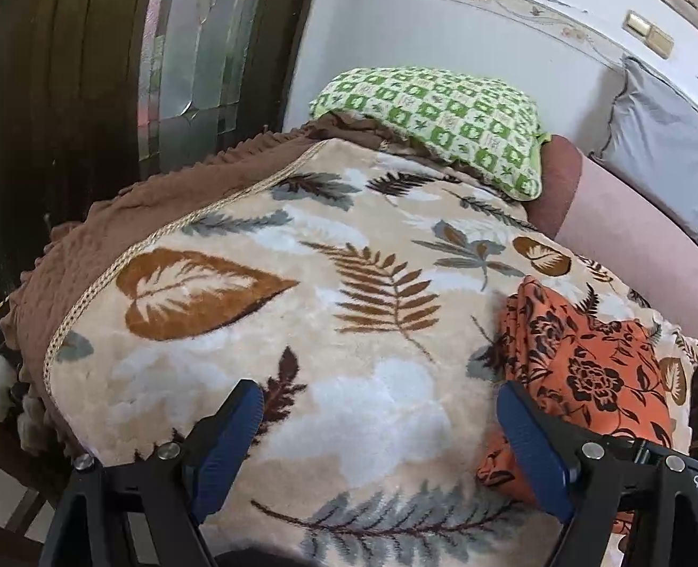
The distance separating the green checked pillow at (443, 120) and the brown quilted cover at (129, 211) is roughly 0.569 meters.
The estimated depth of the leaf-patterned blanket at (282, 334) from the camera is 0.260 meters.
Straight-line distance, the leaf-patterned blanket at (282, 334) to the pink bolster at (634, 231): 0.803 meters.
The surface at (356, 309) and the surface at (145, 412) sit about 0.201 meters from each other.
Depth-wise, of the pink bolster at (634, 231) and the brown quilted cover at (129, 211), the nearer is the brown quilted cover.
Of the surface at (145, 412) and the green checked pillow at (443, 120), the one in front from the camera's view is the surface at (145, 412).
